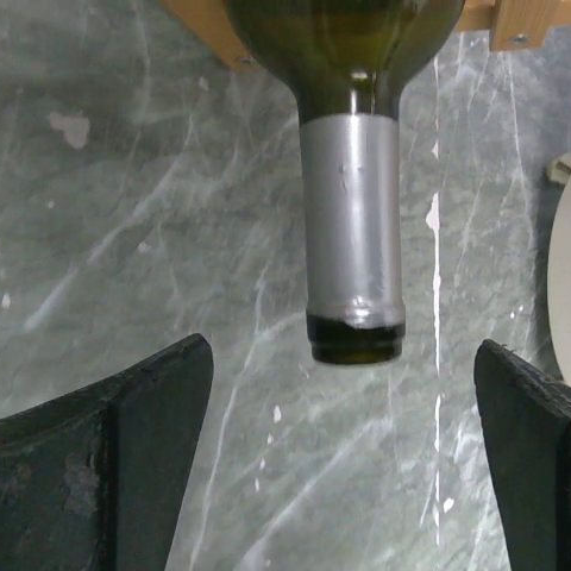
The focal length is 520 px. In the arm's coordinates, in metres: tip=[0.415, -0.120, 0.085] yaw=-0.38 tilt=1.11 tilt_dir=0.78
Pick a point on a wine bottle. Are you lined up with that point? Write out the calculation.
Wine bottle: pixel (344, 48)
Going straight down, the gripper lands at: (341, 349)
Error right in the picture ≈ -0.016 m
Error up in the picture ≈ 0.077 m
Picture right, in the arm's axes = (cos(yaw), sin(yaw)) = (cos(-0.38), sin(-0.38)) = (0.929, -0.371)
Picture up, in the arm's axes = (-sin(yaw), cos(yaw)) = (0.371, 0.929)
Move = error right * picture right + error up * picture up = -0.016 * (0.929, -0.371) + 0.077 * (0.371, 0.929) = (0.014, 0.077) m
Target = tip + move = (0.415, -0.120) + (0.014, 0.077) = (0.429, -0.043) m
Distance to move = sqrt(0.014^2 + 0.077^2) = 0.078 m
Lined up (within 0.02 m)? 0.078 >= 0.02, so no
